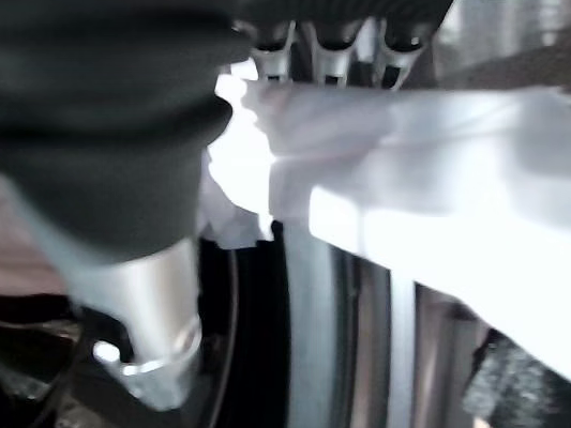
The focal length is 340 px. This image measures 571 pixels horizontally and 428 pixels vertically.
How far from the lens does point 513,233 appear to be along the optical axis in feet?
0.271

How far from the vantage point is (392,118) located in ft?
0.328

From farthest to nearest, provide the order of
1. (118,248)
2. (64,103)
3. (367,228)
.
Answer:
(367,228) → (118,248) → (64,103)

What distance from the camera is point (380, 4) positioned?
2.61 inches

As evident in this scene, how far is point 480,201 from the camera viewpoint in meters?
0.086

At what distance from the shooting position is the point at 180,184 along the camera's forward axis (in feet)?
0.221

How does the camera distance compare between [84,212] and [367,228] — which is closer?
[84,212]

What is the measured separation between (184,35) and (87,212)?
0.037m

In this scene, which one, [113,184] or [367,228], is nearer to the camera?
[113,184]

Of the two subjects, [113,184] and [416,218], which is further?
[416,218]

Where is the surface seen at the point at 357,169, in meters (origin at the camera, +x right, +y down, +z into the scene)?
(0.022, -0.013, 0.102)

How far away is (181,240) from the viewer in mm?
77

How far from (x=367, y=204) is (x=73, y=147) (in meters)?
0.072

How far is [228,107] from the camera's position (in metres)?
0.066

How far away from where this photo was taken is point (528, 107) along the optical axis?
88 millimetres

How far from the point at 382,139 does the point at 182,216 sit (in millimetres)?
63

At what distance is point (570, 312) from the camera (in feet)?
0.253

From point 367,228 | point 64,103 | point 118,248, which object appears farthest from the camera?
point 367,228

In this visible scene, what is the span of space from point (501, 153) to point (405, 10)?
43mm

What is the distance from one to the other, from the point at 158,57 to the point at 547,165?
0.087 m

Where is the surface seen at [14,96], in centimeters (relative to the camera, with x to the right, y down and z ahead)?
(-3.9, -1.7, 4.8)

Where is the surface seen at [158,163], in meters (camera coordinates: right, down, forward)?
(-0.023, -0.009, 0.061)
